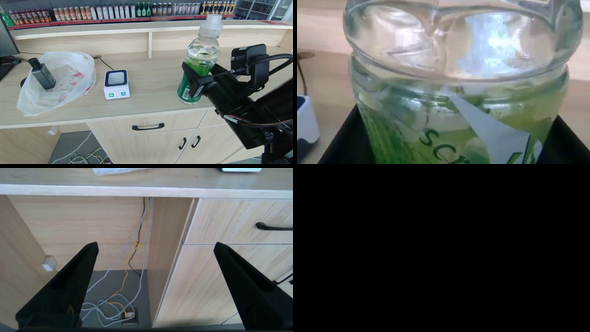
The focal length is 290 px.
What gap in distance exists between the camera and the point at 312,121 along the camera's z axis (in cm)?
35.1

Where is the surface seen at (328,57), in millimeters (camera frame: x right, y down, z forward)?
(-257, -54, 636)

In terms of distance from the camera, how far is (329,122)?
41.6 cm

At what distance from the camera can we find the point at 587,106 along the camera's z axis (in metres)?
0.492

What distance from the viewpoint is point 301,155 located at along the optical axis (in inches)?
12.98

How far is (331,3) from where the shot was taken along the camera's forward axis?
0.619 metres

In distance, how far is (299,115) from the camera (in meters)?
0.321

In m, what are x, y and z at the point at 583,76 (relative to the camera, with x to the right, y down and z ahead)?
(0.272, -0.009, 0.574)

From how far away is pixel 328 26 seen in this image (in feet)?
2.116

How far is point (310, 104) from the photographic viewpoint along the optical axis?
34.5cm

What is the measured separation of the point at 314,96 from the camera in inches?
18.96
